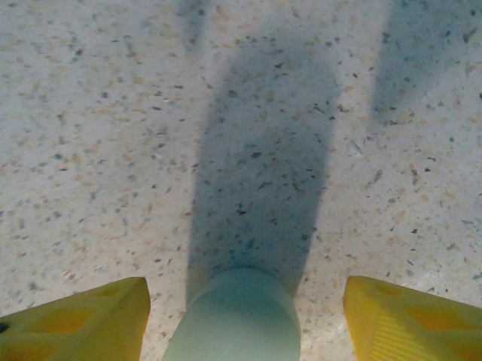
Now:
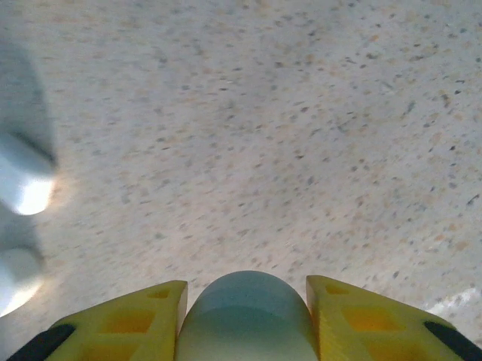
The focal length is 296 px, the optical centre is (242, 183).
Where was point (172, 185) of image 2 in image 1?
[66, 220]
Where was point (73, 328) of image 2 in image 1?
on the gripper
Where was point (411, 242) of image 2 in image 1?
hidden
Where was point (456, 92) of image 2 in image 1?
[426, 169]
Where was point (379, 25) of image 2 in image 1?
[355, 76]
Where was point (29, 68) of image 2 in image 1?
out of view
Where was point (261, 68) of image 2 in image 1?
[210, 92]
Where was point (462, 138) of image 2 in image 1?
[426, 222]
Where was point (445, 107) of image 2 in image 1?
[413, 184]
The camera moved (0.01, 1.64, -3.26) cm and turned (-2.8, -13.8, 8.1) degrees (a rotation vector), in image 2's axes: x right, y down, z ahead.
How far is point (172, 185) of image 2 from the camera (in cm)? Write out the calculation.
In image 1: (66, 220)
Lens distortion: small
With the camera's turn undone = (66, 220) rotated by (2.8, 13.8, -8.1) degrees = (157, 220)
Parallax in y = 220 - 185 = 35 px
Pixels from centre = 220 - 183 = 37 px
Depth = (focal length × move down - pixels from centre × move ahead) / parallax = (296 × 1.64 - 37 × (-3.26)) / 35 = (485.44 - (-120.62)) / 35 = 606.06 / 35 = 17.3 cm
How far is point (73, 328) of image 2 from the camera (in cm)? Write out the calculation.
In image 1: it moves with the camera, so can't triangulate
Estimated depth ≈ 6.2 cm
